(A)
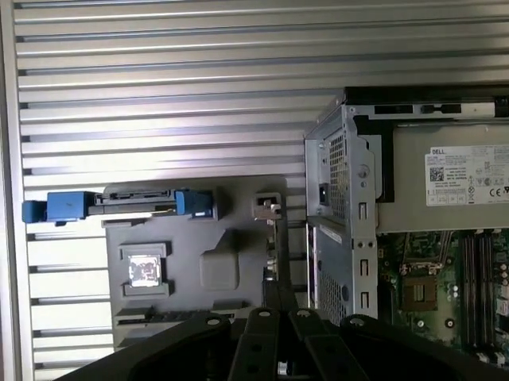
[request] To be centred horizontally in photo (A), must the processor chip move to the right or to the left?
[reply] Right.
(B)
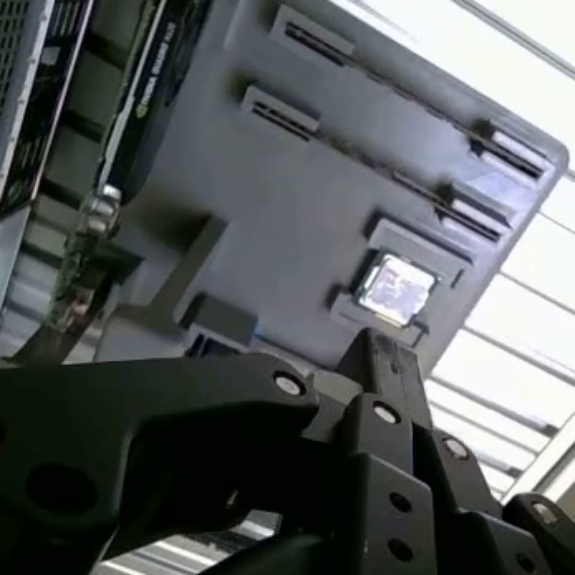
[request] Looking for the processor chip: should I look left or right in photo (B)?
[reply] Right.
